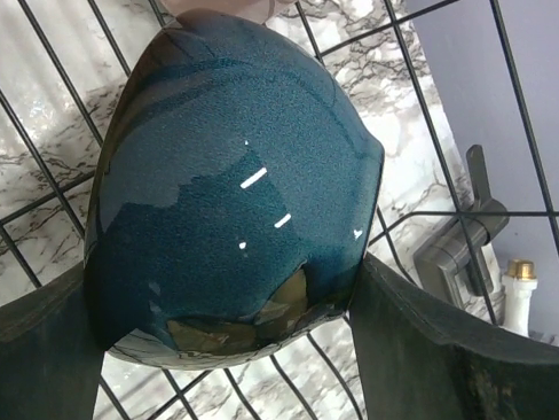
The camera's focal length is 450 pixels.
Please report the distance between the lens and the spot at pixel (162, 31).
11.3 cm
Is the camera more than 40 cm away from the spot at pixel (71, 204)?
no
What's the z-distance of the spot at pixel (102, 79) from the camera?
21.2 cm
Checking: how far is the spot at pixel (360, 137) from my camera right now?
12.0 cm
